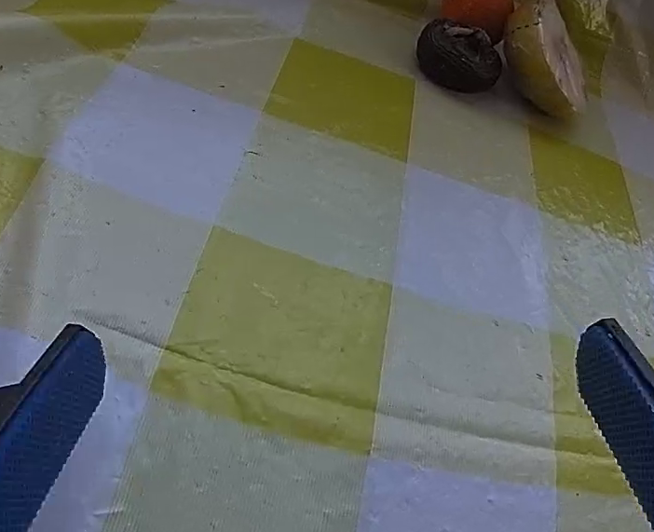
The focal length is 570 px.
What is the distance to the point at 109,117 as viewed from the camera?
0.181 meters

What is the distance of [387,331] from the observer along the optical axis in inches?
6.61

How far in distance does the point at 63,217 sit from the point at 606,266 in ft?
0.651

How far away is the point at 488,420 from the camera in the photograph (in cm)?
16.0

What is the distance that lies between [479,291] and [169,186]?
0.347 ft

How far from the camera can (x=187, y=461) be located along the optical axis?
0.130 metres

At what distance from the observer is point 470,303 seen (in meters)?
0.183

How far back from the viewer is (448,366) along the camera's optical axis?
16.7cm

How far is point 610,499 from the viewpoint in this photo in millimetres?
153

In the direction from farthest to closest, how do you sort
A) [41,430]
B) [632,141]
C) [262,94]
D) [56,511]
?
[632,141]
[262,94]
[56,511]
[41,430]

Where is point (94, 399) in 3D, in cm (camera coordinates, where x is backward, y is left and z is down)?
(-10.8, 4.7, 2.8)

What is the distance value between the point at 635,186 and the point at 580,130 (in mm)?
41

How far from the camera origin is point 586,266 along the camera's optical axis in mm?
210

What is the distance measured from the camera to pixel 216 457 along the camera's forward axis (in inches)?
5.22

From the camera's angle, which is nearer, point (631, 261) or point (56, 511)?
point (56, 511)

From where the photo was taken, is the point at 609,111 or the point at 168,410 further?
the point at 609,111

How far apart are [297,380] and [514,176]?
134mm

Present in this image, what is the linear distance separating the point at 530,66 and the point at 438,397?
0.528ft

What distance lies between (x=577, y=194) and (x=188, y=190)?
16.5 cm

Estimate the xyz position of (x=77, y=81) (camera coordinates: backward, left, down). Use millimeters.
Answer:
(-185, 90, -63)

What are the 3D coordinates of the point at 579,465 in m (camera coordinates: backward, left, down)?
(-0.158, -0.076, 0.064)

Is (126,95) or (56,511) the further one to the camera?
(126,95)

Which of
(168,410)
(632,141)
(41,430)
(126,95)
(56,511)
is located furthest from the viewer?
(632,141)
